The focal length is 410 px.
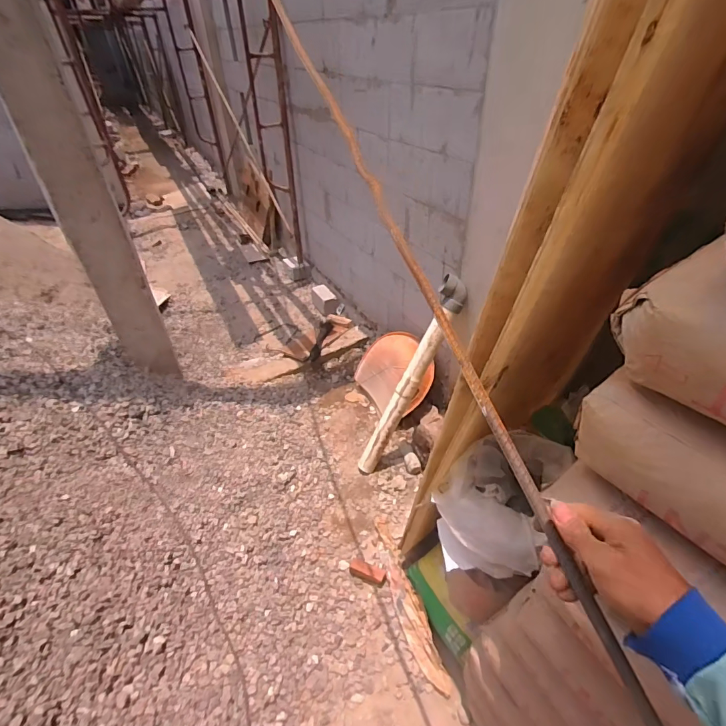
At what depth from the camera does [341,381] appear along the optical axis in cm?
250.7

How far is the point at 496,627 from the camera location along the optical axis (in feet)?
2.896

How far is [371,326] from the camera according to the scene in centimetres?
274.7

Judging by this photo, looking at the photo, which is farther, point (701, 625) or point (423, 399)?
point (423, 399)

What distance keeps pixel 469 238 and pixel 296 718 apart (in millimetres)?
1601

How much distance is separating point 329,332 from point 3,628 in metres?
2.066

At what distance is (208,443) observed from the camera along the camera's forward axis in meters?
1.800

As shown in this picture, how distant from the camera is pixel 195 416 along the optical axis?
1.898 m

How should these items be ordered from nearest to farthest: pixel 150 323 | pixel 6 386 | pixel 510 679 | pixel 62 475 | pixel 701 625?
pixel 701 625 < pixel 510 679 < pixel 62 475 < pixel 6 386 < pixel 150 323

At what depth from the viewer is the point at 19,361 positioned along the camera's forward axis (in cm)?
179.2

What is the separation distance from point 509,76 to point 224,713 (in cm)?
192.1

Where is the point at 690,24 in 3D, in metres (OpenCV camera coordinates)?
(0.295, -0.305, 0.372)

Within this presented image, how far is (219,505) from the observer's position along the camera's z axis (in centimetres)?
158.1

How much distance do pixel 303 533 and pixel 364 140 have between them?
1.841 m

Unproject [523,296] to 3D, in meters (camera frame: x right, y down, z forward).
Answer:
(0.209, -0.088, 0.540)

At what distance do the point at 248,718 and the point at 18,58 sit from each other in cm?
197.9

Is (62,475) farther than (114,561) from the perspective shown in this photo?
Yes

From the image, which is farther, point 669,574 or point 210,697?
point 210,697

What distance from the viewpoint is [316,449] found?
1.977 metres

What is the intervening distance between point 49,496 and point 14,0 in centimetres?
142.6

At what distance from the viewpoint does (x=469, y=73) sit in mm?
1296

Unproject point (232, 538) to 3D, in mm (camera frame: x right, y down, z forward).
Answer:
(-471, 632, 1488)

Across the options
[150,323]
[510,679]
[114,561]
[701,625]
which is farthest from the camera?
[150,323]
